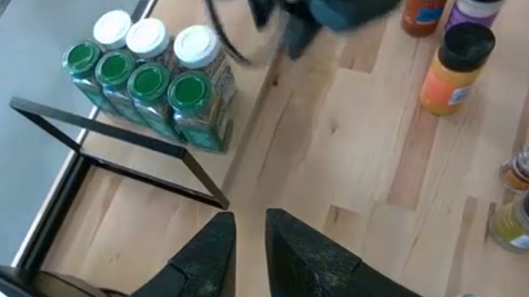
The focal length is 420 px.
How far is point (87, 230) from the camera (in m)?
0.54
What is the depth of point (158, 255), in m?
0.51
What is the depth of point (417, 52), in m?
0.52
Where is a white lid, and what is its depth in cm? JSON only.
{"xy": [110, 30], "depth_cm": 45.6}
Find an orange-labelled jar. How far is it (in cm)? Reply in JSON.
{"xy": [469, 41], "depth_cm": 39.5}
